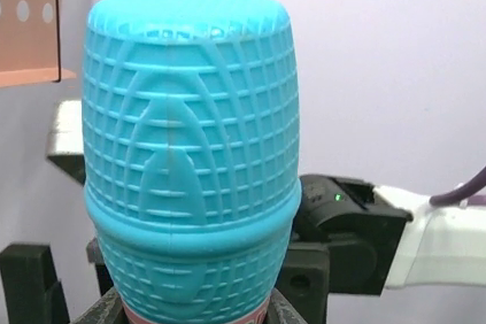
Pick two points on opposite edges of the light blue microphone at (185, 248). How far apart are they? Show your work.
Real size ≈ 3.8 cm
Edge pixels: (102, 251), (286, 246)
Size in the image = √((286 − 102)² + (251 − 246)²) = 184 px
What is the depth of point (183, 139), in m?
0.082
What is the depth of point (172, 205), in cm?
8.7
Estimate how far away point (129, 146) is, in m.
0.084
